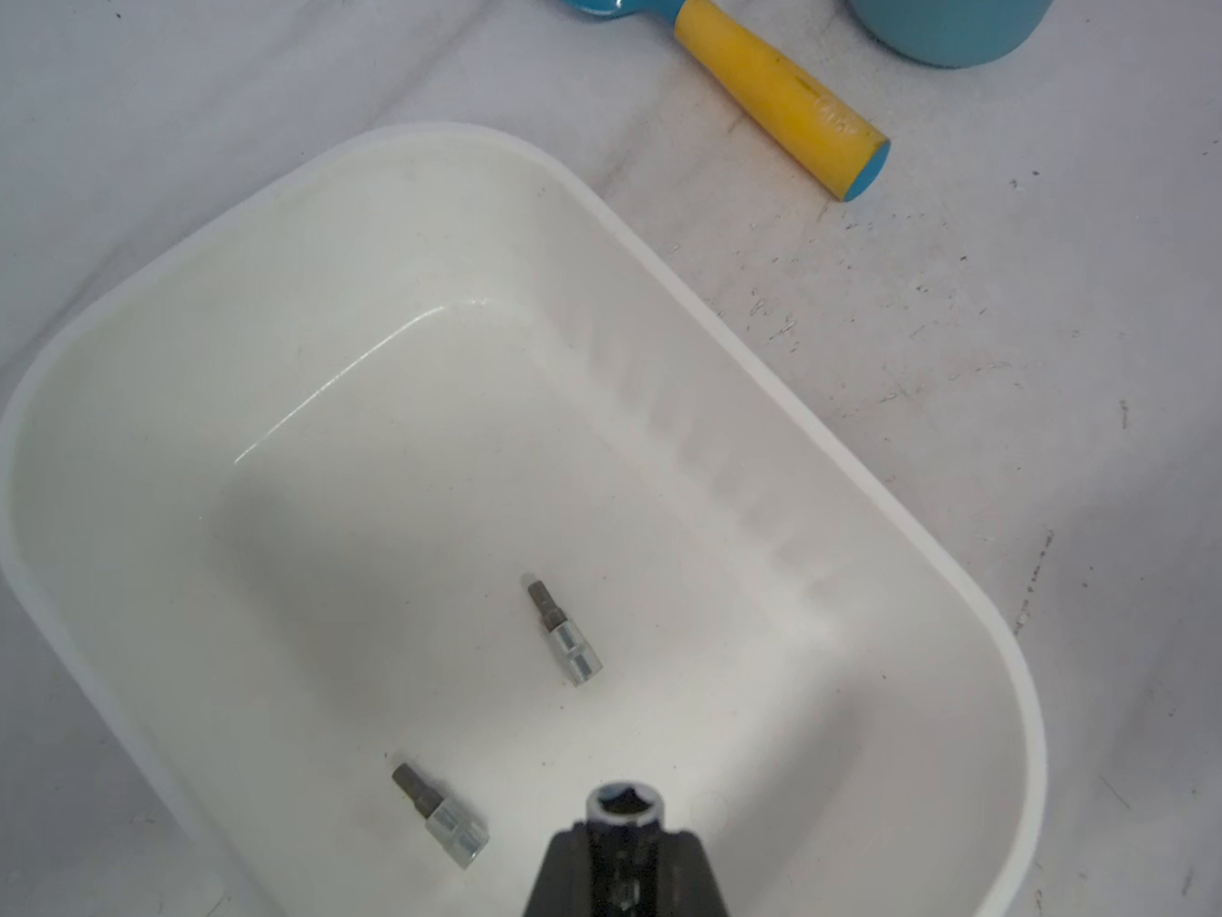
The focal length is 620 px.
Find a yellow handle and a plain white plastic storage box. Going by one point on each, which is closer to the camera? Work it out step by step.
Yellow handle: at (803, 114), depth ≈ 24.5 cm
Plain white plastic storage box: at (408, 396), depth ≈ 21.8 cm
Comparison: 21.8 < 24.5
Closer to the camera: plain white plastic storage box
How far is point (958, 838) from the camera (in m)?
0.153
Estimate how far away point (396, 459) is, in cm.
21.3
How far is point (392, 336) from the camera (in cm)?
21.9
